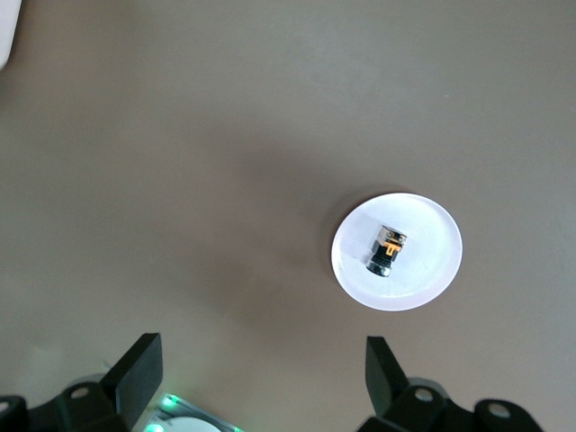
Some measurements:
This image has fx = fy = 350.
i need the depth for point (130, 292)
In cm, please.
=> 58.2 centimeters
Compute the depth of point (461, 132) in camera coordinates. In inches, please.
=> 18.1 inches
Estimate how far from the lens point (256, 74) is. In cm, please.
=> 45.8 centimeters
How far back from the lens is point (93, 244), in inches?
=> 22.0 inches
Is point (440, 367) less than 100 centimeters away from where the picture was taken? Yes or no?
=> yes
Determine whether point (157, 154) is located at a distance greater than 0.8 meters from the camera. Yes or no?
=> no
